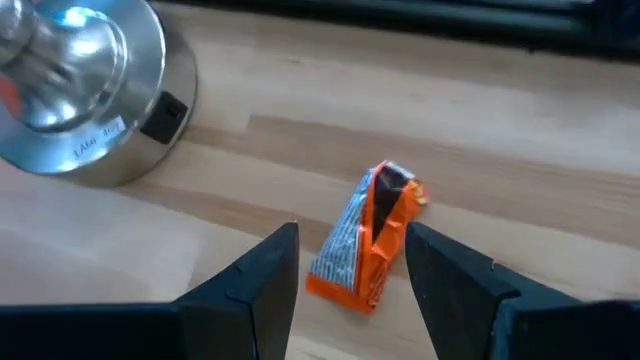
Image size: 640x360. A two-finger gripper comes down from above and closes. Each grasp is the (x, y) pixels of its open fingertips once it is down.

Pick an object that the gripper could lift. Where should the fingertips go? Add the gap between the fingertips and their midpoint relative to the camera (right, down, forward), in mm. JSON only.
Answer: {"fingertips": [[325, 205], [417, 262]], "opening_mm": 58, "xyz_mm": [23, 29, 175]}

